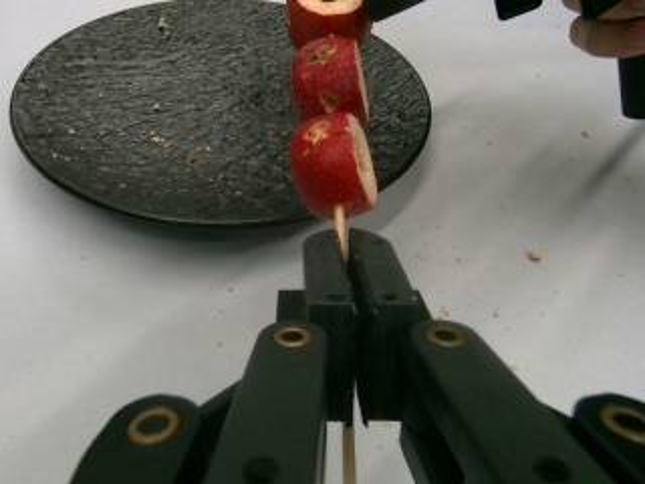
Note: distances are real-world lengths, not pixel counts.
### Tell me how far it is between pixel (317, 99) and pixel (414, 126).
about 4.4 inches

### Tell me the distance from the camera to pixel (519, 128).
about 10.6 inches

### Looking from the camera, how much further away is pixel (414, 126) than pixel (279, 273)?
about 1.6 inches

